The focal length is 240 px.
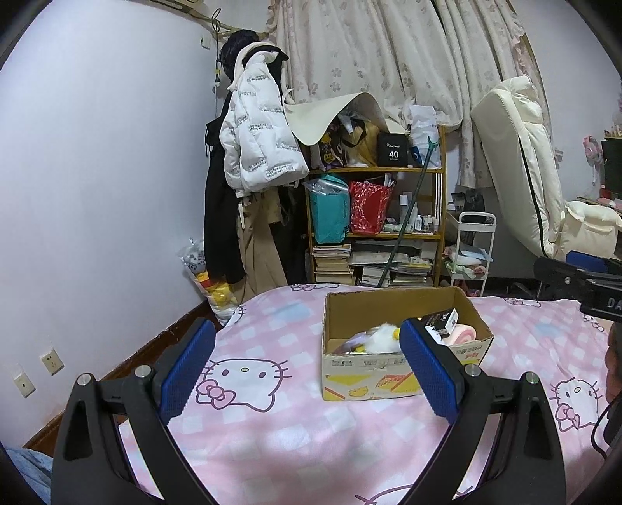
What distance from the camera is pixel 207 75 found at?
3.623 feet

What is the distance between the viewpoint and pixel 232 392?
1.091ft

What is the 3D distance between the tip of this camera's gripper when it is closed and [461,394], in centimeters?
9.1

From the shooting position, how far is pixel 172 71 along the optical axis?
86.3cm

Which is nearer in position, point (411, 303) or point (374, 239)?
point (411, 303)

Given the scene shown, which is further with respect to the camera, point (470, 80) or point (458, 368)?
point (470, 80)

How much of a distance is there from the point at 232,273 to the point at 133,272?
0.494 meters

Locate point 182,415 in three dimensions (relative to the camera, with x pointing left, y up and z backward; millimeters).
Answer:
(198, -257, -275)

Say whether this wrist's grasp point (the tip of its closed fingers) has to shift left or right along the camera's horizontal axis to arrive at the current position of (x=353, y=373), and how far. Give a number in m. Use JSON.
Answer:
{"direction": "right", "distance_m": 0.059}

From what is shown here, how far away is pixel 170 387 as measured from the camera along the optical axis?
61 millimetres

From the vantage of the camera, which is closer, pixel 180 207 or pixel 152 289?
pixel 152 289

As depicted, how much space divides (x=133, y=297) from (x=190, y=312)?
0.380 m

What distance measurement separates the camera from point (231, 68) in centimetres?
97.6

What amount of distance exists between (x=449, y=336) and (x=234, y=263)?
101.7 cm

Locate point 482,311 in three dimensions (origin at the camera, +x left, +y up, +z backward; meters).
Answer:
(-0.432, -0.144, -0.466)

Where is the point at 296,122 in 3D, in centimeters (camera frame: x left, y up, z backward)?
(5.2, 56.9, -94.1)

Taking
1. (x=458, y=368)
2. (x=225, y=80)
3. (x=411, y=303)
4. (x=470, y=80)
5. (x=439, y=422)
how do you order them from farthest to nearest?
1. (x=225, y=80)
2. (x=470, y=80)
3. (x=411, y=303)
4. (x=439, y=422)
5. (x=458, y=368)

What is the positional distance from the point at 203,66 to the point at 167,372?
1664 millimetres

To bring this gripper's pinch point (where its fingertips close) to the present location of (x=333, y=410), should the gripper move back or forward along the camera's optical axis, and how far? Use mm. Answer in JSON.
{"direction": "forward", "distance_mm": 162}

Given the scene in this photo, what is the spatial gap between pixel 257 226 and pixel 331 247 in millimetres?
381

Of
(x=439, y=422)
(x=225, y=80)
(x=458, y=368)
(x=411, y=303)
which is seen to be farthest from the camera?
(x=225, y=80)

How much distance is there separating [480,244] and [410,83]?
3.281ft

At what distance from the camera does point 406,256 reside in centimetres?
118.7

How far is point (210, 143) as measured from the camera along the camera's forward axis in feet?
3.282

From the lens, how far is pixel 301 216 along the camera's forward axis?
1.354m

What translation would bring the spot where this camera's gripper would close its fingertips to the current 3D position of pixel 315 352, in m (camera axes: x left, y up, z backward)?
(-0.013, -0.146, -0.280)

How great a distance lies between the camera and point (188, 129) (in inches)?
42.15
